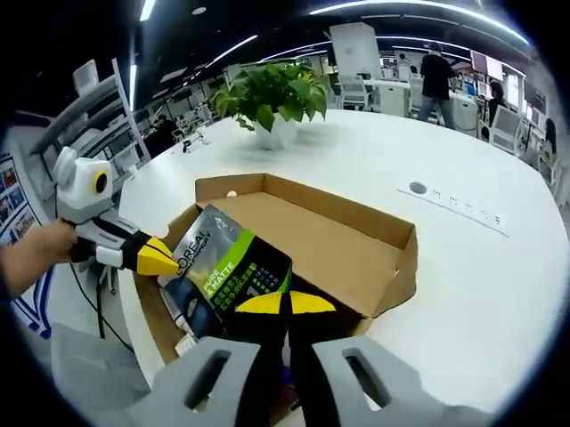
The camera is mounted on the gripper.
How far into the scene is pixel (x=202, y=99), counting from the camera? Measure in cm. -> About 529.9 cm.
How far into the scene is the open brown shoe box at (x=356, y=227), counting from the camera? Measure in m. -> About 0.267 m.
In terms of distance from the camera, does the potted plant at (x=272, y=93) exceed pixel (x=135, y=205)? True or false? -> False.
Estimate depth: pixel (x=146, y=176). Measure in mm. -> About 872 mm.
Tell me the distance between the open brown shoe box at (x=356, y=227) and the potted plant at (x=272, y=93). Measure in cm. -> About 42.4 cm.
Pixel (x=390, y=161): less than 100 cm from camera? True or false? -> True.
